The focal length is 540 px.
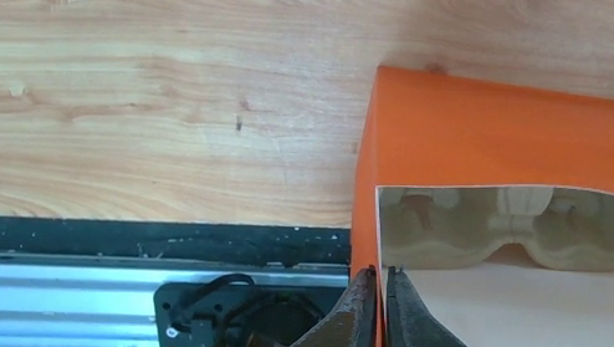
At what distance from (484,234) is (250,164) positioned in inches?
6.72

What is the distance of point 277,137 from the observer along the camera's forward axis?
0.39 metres

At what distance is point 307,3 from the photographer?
359 mm

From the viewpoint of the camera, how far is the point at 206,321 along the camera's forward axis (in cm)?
42.8

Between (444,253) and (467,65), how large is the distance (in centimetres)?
12.7

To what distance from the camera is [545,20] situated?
0.34 metres

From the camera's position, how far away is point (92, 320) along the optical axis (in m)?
0.45

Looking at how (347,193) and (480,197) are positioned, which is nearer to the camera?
(480,197)

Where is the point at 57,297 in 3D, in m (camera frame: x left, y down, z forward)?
(0.193, 0.098, 0.444)

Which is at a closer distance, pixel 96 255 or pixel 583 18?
pixel 583 18

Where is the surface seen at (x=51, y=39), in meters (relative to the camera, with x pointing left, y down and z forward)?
(0.166, -0.087, 0.389)

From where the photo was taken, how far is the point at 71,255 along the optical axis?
449 mm

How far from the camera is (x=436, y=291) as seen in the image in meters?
0.33

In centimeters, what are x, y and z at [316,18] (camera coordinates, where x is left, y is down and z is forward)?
(-0.8, -10.0, 36.1)

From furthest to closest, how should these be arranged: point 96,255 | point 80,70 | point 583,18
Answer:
point 96,255
point 80,70
point 583,18

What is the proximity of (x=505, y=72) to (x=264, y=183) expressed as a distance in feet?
0.61

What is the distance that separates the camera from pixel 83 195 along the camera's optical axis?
1.370 ft

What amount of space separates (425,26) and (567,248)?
0.576 ft

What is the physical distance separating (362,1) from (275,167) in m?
0.13

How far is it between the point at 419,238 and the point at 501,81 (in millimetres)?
120

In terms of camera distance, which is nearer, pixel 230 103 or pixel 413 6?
pixel 413 6

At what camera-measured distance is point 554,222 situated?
1.128ft

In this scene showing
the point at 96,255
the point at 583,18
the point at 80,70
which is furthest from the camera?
the point at 96,255
